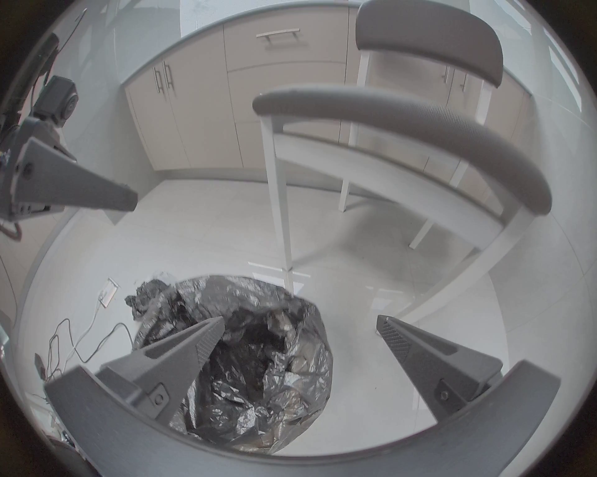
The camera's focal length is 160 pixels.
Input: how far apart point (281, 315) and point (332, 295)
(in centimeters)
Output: Close to 30.1 cm.
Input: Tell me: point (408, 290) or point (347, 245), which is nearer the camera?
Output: Point (408, 290).
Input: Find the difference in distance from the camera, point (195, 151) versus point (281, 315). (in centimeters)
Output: It's 54.1 cm farther away.
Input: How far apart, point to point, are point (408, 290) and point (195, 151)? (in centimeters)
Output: About 115.2 cm apart.
